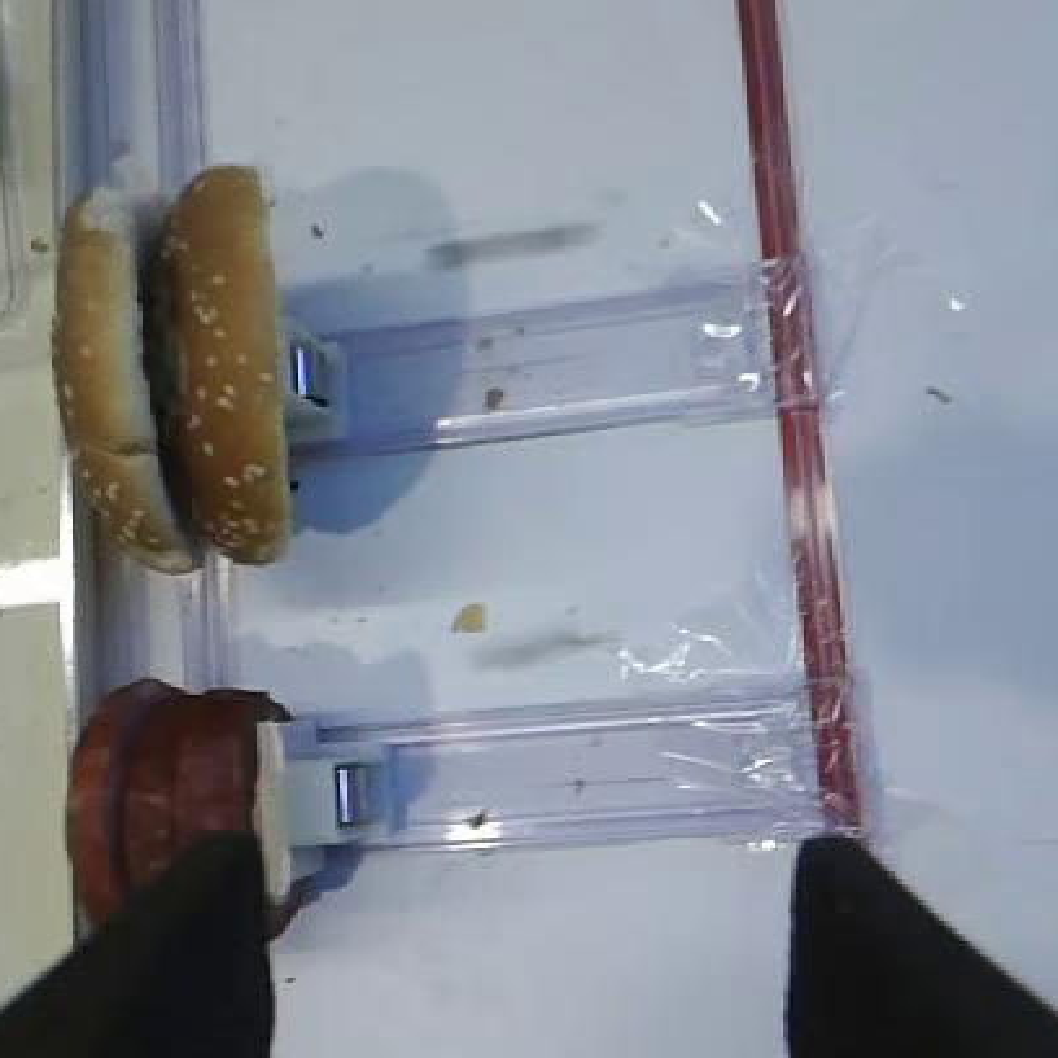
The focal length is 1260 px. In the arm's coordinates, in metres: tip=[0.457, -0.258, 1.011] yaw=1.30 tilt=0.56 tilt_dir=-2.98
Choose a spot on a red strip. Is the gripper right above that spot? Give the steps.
Red strip: pixel (820, 680)
Going straight down, the gripper lands at: (728, 817)
Error right in the image ~ 0.024 m
Error up in the image ~ 0.035 m
Image right, in the arm's axes = (cos(yaw), sin(yaw)) = (cos(1.30), sin(1.30)) = (0.267, 0.964)
Image up, in the arm's axes = (-sin(yaw), cos(yaw)) = (-0.964, 0.267)
Move = error right * image right + error up * image up = 0.024 * (0.267, 0.964) + 0.035 * (-0.964, 0.267) = (-0.027, 0.032) m
Goal = tip + move = (0.457, -0.258) + (-0.027, 0.032) = (0.430, -0.226) m
Distance to move = sqrt((-0.027)**2 + 0.032**2) = 0.042 m
Lined up (within 0.02 m)? 0.042 >= 0.02, so no
